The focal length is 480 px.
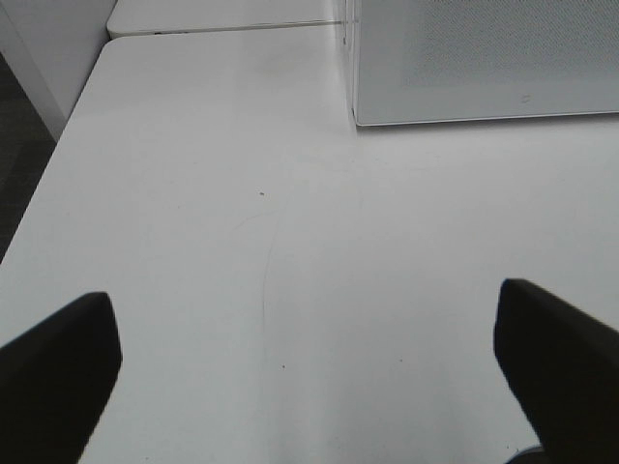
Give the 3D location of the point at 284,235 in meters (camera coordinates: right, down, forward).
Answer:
(-0.022, 0.024, 0.458)

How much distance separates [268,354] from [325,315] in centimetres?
5.6

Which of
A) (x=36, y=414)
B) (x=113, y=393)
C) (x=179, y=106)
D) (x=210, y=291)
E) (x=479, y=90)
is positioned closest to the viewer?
(x=36, y=414)

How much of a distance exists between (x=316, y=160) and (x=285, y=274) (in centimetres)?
14.9

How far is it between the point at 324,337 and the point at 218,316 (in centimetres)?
9.2

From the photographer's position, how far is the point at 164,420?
353 mm

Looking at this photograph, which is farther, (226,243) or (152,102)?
(152,102)

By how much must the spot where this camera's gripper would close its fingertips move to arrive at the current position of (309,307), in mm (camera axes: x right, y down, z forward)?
(2, 51, 285)

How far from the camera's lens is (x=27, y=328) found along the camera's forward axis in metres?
0.41

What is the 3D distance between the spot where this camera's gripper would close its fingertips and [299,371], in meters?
0.27

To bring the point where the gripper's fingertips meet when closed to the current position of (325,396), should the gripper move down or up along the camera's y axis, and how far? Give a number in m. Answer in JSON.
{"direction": "down", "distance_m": 0.107}

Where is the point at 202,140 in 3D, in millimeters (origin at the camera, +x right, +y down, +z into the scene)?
(-122, -82, 555)

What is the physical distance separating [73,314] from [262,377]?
28.6 centimetres

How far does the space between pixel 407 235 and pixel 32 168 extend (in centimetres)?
159.4

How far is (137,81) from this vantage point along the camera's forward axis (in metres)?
0.64

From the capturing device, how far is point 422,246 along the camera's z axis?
0.44m

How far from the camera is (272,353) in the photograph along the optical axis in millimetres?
381

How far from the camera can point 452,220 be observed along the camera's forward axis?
0.46m

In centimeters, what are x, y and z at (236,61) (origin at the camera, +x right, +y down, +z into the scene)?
(-9.8, -20.6, 66.0)

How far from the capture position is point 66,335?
0.10 m

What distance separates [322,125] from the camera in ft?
1.84

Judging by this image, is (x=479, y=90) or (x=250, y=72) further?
(x=250, y=72)

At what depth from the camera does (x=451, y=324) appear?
389 millimetres

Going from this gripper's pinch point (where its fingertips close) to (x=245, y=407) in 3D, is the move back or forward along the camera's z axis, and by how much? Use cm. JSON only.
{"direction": "forward", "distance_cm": 23.5}

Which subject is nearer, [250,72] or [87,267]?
[87,267]

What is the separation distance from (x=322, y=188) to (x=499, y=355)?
0.38 metres

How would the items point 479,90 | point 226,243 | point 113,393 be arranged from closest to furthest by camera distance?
point 113,393 → point 226,243 → point 479,90
